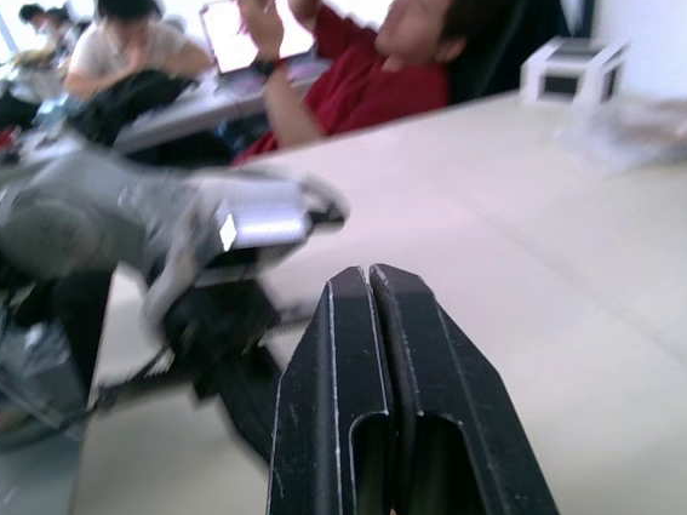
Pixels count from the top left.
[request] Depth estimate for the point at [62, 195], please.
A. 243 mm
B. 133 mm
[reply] A
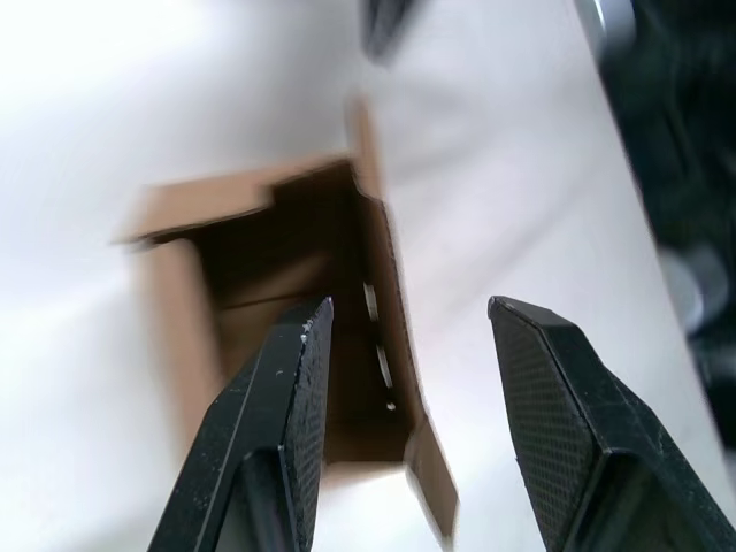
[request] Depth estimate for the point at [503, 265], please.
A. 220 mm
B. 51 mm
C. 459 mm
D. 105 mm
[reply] A
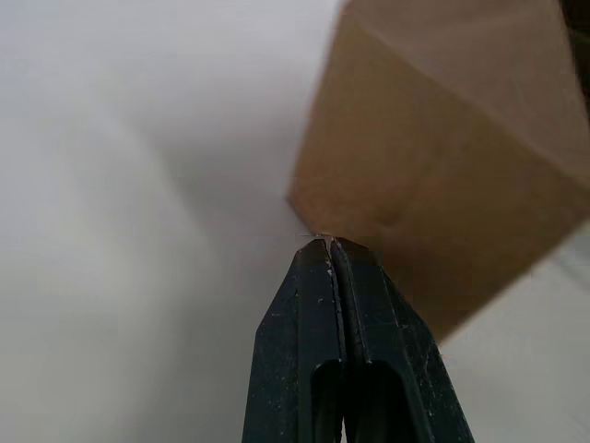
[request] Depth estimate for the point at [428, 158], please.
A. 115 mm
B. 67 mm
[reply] B
